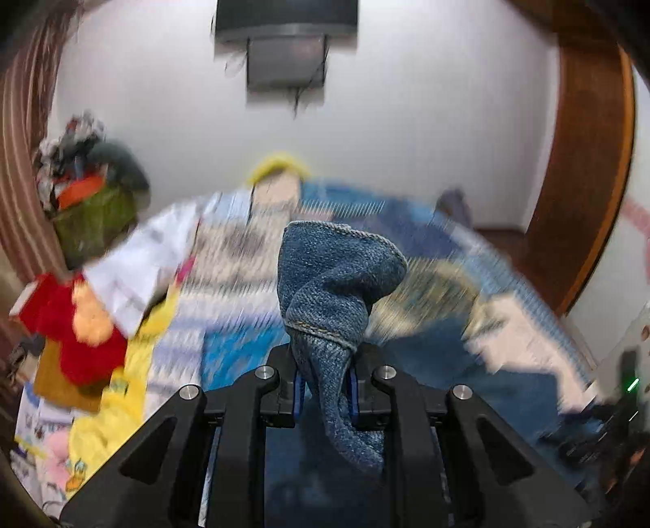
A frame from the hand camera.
Operator: Of the spot at pixel [470, 358] and the spot at pixel [456, 237], which is a longer way from the camera?
Robot: spot at pixel [456, 237]
Operator: The white garment located at [134, 260] from the spot at pixel [456, 237], distance (centimeters)? No need to be exact. Leave out the unit.
Robot: 76
Operator: Estimate the camera's range to the white garment located at [134, 260]. (Unit: centimeters) No need to be exact. Leave out the unit.
Robot: 45
Operator: Would you say the jeans located at [329, 280] or the spot at pixel [398, 176] is farther from the camera?
Robot: spot at pixel [398, 176]
Operator: Taking the spot at pixel [165, 434] as the reference, how far behind it is the spot at pixel [511, 203] in depth (centimeters)? No need to be exact. Leave out the unit.
Robot: 164
Operator: At what distance from the camera does the spot at pixel [475, 251] appear (centimeters)? No need to be exact. Leave out the unit.
Robot: 50
